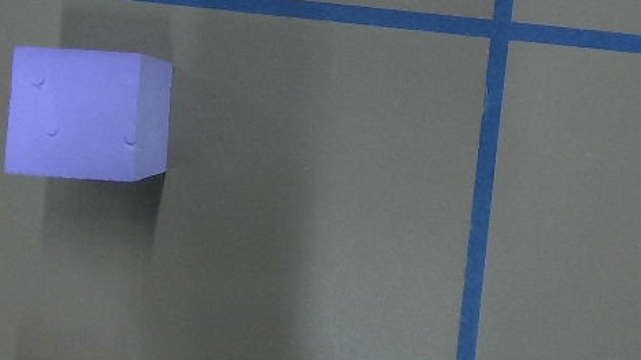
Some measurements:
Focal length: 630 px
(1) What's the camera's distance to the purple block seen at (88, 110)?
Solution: ~29.2 centimetres.
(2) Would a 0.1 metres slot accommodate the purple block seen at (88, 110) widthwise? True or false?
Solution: True.
